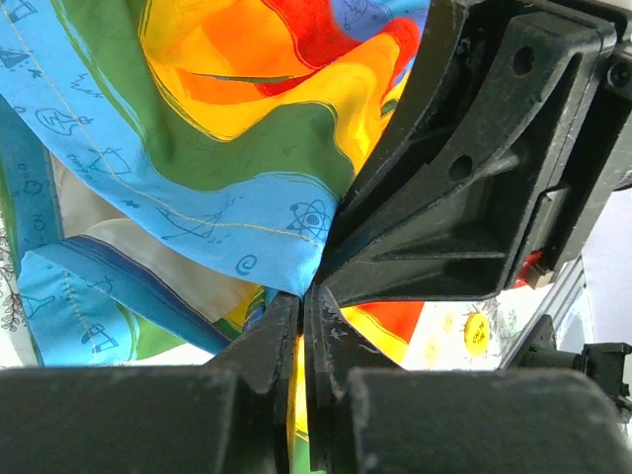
Would you say point <604, 72> sits under 200 mm away from the camera? Answer yes or no.
yes

What is the distance between the camera and point <290, 301>? Report lengths in mm.
Roughly 120 mm from the viewpoint.

Along the optical axis, what's the offset from point <508, 299> to point <569, 340>? Report lengths in mm.
That's about 160 mm.

